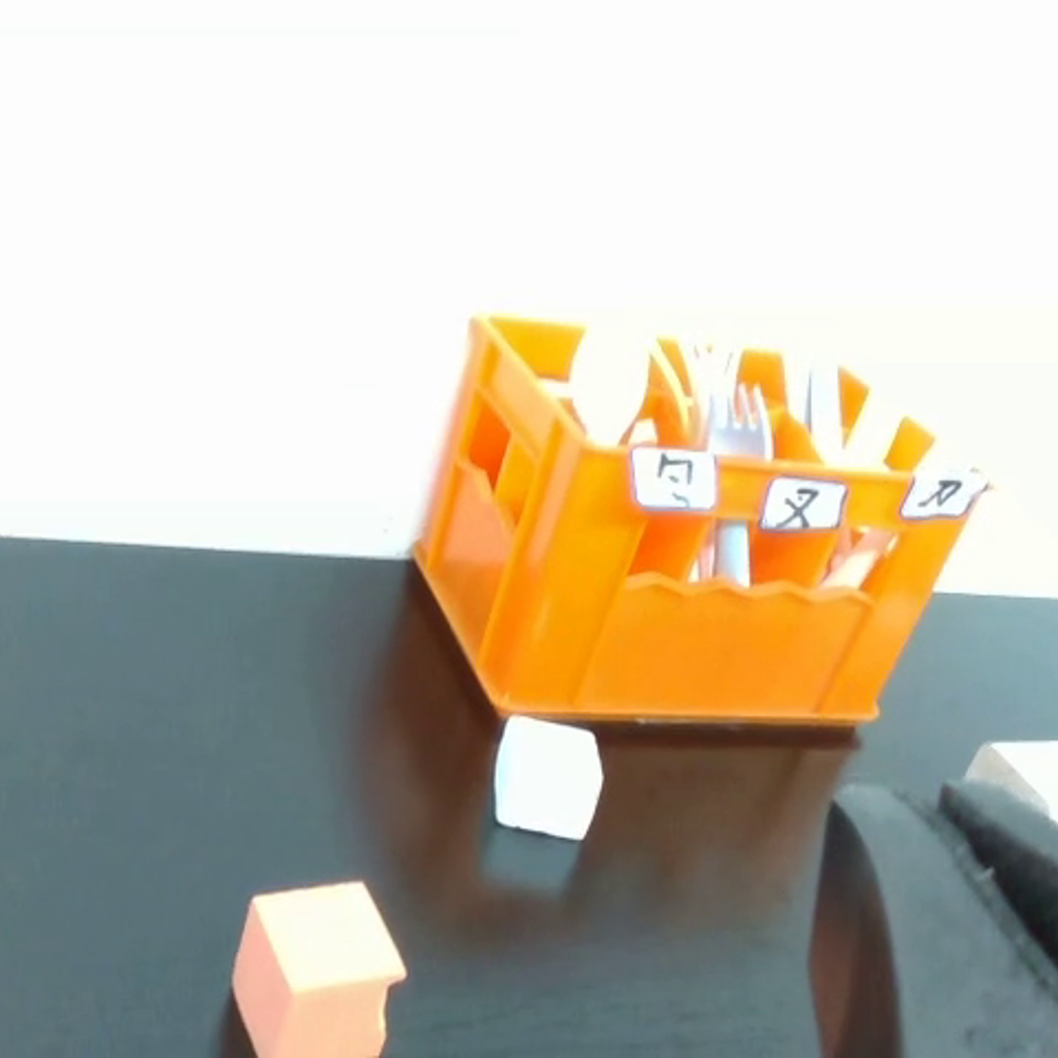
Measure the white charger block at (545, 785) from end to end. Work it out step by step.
Physical size ≈ 4.5 cm
Edge pixels: (536, 833), (559, 723)
Size in the image = √((559 − 536)² + (833 − 723)²) = 112 px
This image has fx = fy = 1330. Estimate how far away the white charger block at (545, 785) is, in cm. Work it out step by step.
Distance from the camera = focal length × physical size / size in the image = 1330 × 4.5 / 112 = 53.4 cm
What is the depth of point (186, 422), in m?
0.61
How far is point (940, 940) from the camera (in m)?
0.08
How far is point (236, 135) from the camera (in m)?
0.55
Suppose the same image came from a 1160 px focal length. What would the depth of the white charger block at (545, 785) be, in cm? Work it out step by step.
Distance from the camera = focal length × physical size / size in the image = 1160 × 4.5 / 112 = 46.6 cm
